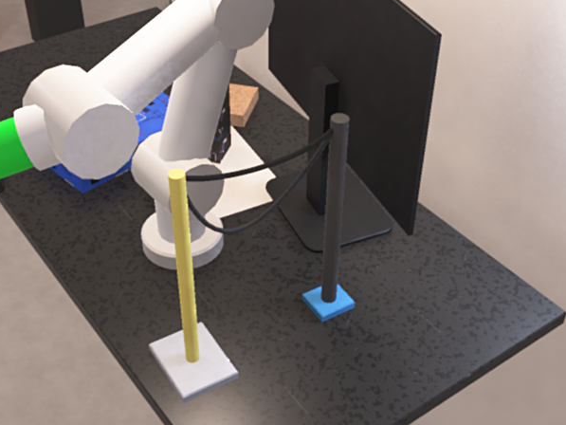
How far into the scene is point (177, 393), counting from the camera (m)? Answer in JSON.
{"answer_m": 1.19}
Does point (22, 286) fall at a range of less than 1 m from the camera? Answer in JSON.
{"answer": false}
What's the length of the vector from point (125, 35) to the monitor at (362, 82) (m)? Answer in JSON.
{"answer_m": 0.95}
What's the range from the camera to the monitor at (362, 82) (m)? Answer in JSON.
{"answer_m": 1.26}
